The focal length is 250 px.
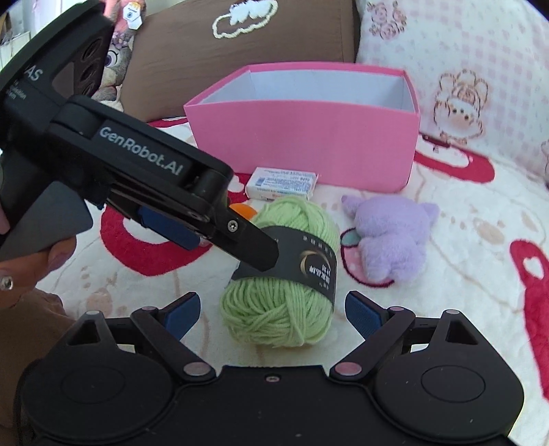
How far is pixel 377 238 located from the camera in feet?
0.700

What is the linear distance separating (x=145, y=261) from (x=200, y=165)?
232mm

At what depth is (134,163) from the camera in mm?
70

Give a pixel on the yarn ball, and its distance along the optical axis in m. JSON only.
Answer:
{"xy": [278, 308], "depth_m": 0.149}

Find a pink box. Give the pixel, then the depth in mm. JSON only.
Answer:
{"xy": [302, 140], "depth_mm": 277}

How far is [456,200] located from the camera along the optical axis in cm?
26.3

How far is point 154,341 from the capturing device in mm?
65

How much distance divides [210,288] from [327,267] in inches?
4.63

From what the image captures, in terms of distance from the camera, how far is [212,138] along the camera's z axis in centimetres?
32.2

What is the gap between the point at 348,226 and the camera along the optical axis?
266 millimetres

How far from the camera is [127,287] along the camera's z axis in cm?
24.2

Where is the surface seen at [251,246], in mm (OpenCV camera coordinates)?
(-10, 4, 130)

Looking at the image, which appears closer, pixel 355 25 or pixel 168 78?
pixel 355 25

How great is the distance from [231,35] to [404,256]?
497mm

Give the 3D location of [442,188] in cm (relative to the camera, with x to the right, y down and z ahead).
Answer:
(22.6, -6.5, 28.0)

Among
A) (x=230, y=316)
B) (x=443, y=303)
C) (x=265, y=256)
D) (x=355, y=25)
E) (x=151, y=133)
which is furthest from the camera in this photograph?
(x=355, y=25)

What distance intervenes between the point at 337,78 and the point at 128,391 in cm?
47.4

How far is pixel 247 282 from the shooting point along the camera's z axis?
0.531 feet

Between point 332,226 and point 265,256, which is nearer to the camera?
point 265,256
